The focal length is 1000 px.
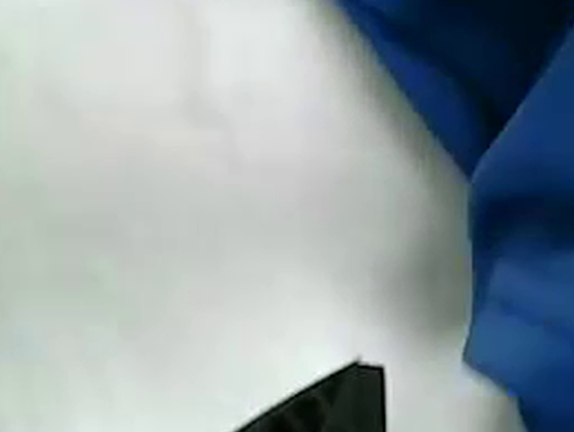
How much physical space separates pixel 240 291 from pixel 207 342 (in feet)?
0.041

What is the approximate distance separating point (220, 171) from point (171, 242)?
0.017 metres

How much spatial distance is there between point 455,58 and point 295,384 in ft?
0.230

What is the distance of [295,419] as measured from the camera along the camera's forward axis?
0.380ft

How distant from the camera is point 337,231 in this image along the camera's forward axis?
0.190m

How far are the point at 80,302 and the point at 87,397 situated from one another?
1.9 centimetres

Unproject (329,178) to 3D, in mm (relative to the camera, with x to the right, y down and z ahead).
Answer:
(8, -7, 189)

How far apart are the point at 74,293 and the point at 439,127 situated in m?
0.079

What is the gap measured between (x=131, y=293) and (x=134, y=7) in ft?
0.177

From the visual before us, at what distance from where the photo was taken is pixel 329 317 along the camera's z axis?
19.3 centimetres

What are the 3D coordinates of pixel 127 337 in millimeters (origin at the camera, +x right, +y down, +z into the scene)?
(-31, 24, 202)

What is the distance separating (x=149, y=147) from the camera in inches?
7.67

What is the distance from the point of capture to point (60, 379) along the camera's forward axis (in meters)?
0.207

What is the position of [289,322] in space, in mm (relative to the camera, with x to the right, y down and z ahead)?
(0, 21, 195)

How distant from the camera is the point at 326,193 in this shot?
0.622 ft

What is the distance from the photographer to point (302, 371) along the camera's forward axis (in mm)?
196

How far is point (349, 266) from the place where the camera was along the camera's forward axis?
0.191 m

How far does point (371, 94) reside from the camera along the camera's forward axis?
7.26 inches
